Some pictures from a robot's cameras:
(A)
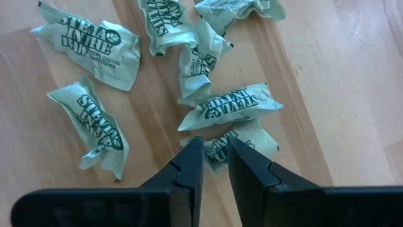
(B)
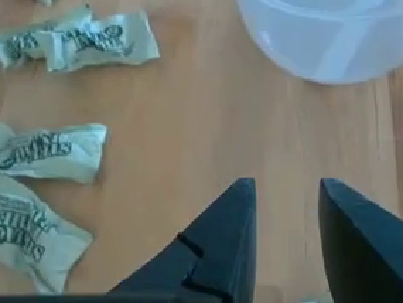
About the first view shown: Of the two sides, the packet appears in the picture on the left.
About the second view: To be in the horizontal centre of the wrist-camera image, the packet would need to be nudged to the right.
